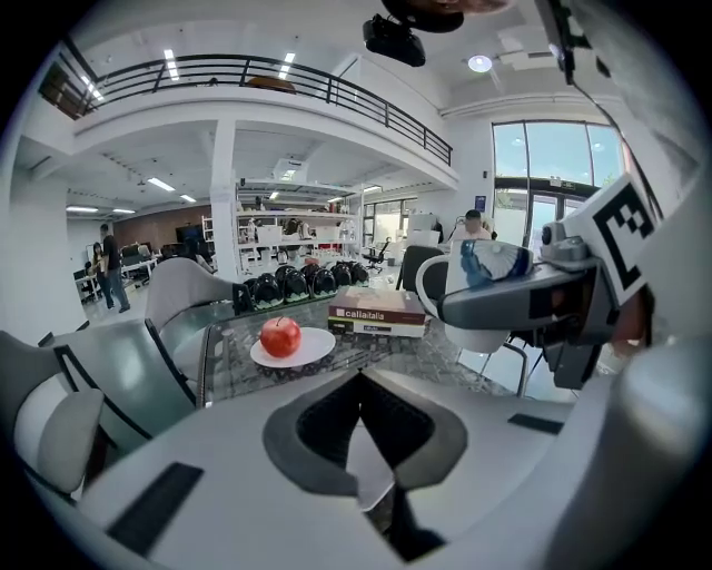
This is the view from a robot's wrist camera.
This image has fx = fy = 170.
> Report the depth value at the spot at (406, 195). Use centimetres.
512.4 cm
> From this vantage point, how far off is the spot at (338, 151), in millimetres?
2883 mm
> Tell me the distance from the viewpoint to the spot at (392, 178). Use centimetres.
433.6 cm
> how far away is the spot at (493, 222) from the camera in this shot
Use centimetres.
326.3 cm
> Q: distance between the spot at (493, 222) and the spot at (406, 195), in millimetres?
2885 mm
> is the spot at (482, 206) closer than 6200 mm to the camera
yes
